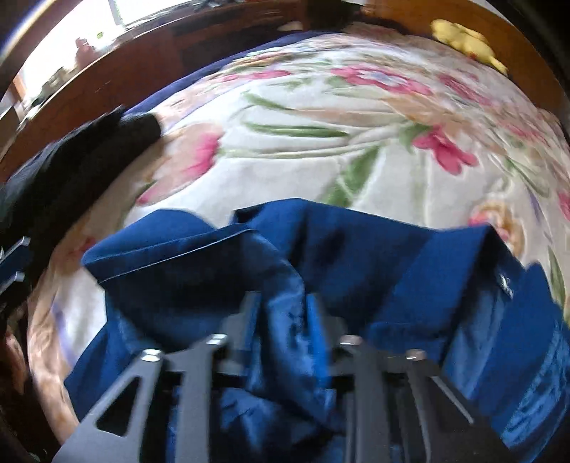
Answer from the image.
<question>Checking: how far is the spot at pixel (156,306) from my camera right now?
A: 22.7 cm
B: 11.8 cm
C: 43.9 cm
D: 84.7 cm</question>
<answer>B</answer>
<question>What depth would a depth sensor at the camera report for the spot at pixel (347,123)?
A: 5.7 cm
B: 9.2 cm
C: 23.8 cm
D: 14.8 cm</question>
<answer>C</answer>
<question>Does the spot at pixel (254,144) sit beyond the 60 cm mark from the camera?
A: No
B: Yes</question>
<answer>A</answer>
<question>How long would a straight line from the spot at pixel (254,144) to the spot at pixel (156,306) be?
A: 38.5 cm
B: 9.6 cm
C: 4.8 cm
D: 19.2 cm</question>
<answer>D</answer>
